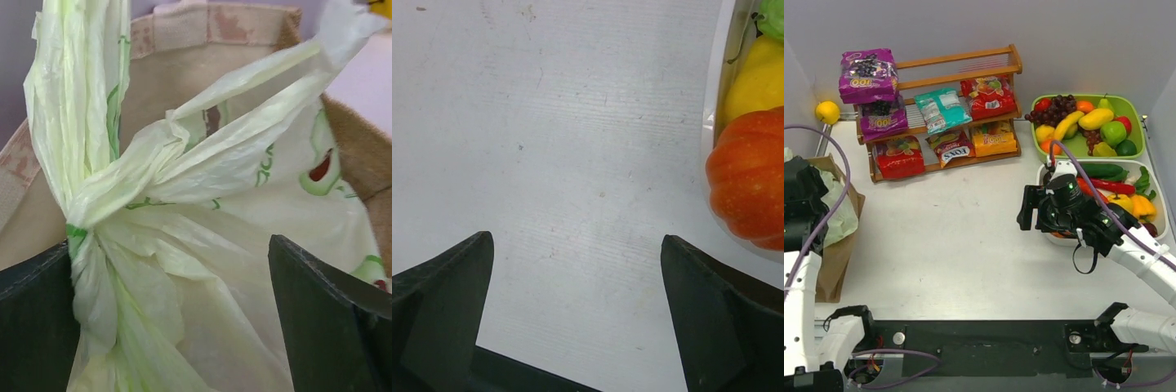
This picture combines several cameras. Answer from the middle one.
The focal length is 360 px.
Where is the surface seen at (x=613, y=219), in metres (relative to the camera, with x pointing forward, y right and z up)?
(0.332, 0.023, -0.022)

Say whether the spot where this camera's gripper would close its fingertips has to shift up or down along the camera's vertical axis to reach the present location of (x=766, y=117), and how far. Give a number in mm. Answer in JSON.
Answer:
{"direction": "up", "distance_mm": 60}

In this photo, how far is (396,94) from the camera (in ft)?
1.27

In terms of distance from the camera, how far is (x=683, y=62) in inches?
11.92

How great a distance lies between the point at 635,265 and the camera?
0.33 meters

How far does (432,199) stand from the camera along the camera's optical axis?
386 mm

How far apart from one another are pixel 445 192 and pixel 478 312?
0.28m

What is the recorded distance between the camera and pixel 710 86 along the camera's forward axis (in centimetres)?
22.6

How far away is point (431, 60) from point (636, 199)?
259 mm

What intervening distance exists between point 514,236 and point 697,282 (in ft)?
0.92

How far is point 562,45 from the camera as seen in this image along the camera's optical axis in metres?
0.33

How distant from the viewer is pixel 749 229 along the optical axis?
0.19 meters

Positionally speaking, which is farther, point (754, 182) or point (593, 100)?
point (593, 100)

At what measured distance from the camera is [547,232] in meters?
0.35

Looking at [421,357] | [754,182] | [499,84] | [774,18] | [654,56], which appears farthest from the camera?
[499,84]

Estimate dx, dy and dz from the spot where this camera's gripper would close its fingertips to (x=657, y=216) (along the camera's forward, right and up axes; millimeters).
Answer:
(172, 67, -1)

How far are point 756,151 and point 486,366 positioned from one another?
0.35 meters

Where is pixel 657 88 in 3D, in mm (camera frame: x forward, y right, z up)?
(310, 61, 94)

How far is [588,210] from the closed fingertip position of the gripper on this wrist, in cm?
18.9

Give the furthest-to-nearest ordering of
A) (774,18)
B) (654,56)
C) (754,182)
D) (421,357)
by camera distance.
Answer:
(654,56)
(774,18)
(754,182)
(421,357)

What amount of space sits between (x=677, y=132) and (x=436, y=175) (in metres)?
0.26

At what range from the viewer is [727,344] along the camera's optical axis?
0.08m

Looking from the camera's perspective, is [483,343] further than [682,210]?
Yes

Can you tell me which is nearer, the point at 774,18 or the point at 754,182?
the point at 754,182

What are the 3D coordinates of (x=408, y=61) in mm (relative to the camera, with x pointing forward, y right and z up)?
(378, -195, 146)

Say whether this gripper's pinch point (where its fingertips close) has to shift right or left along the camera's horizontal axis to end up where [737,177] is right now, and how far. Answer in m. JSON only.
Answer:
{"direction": "right", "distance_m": 0.084}
